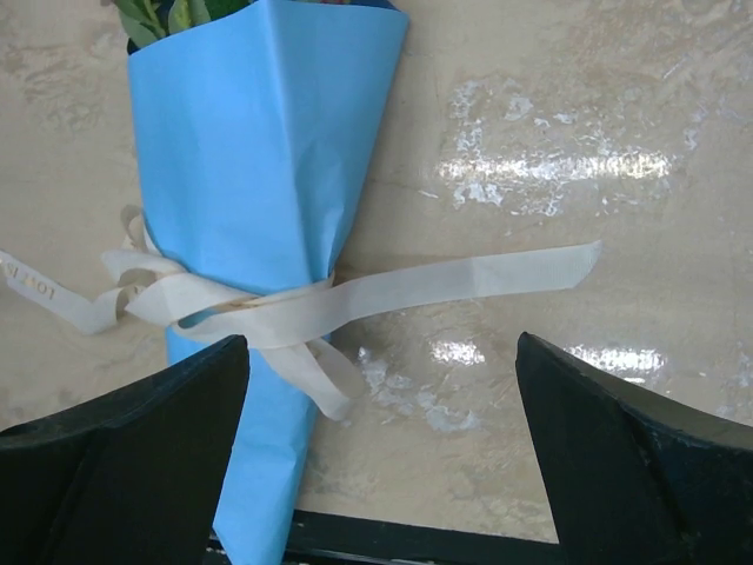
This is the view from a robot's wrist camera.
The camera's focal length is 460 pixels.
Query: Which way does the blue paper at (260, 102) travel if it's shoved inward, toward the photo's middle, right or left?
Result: Right
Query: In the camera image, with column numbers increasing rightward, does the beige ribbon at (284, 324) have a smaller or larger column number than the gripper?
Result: Smaller
